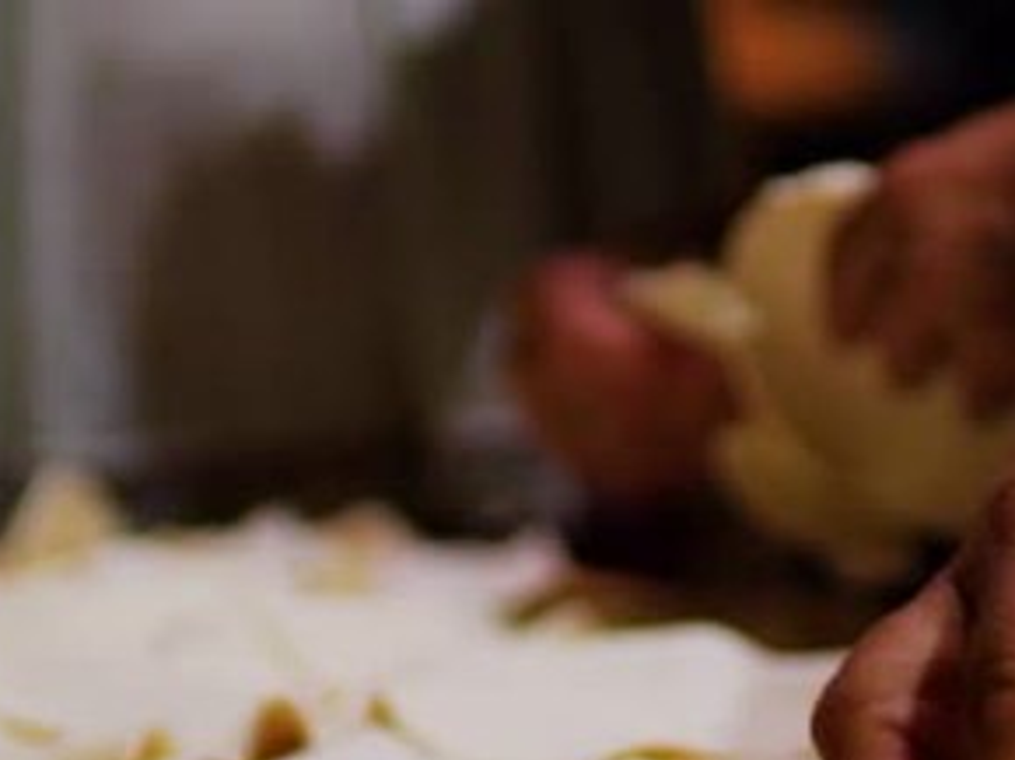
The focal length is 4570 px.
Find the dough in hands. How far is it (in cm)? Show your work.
Location: (827, 394)
Opposite edges: (729, 236), (922, 541)
Size in the image = sqrt((922 - 729)^2 + (541 - 236)^2) = 361 px
Real size: about 12.9 cm
Depth = focal length * real size / size in the image = 4570 * 12.9 / 361 = 163.3 cm
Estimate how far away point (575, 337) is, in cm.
183.2
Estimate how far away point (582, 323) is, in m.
1.831
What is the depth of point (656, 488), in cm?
185.6
